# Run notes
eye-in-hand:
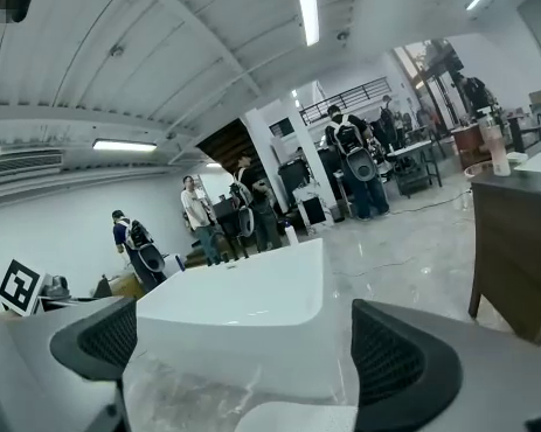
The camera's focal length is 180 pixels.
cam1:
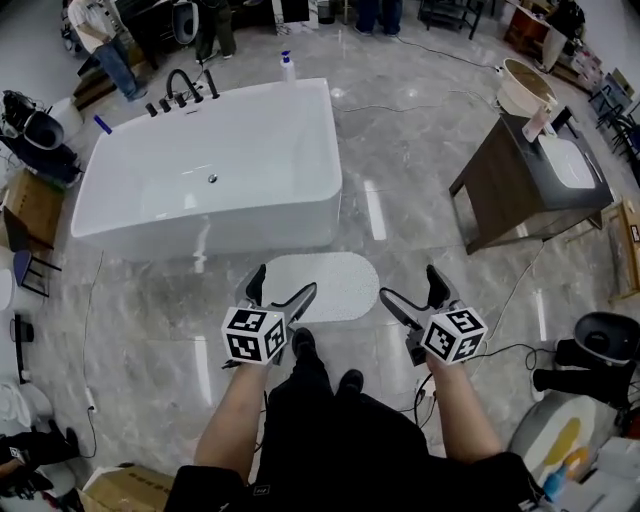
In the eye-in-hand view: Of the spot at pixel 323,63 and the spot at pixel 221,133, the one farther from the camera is the spot at pixel 221,133.
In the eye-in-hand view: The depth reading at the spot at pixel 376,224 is 2.30 m.
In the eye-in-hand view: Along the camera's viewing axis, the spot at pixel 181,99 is 2.27 m out.
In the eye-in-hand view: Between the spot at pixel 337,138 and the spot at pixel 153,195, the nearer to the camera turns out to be the spot at pixel 337,138.
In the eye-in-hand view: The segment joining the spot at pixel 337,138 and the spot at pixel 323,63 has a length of 1.72 m.
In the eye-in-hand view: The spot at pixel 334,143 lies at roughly 2.34 m from the camera.
